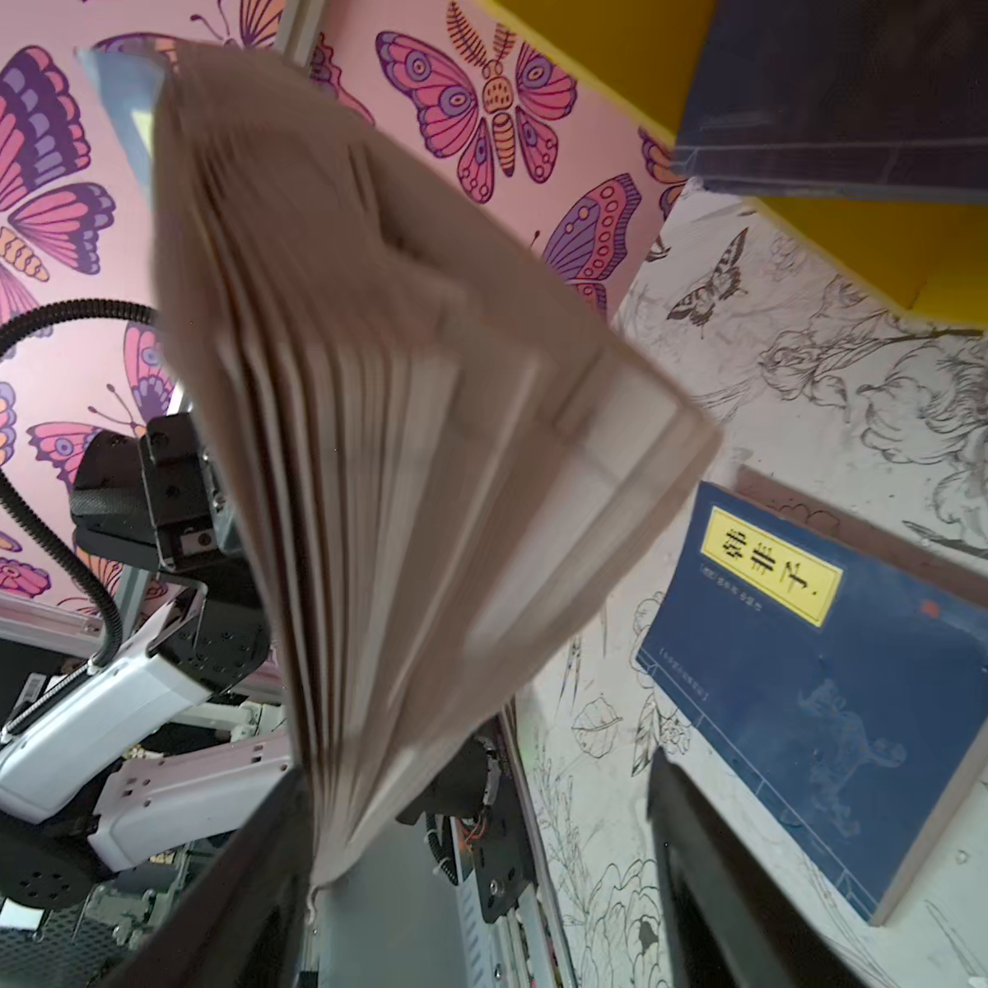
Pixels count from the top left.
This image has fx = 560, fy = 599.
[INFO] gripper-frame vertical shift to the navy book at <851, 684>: down 4.3 in
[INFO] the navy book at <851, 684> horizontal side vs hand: right
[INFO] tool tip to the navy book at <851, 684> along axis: 5.0 in
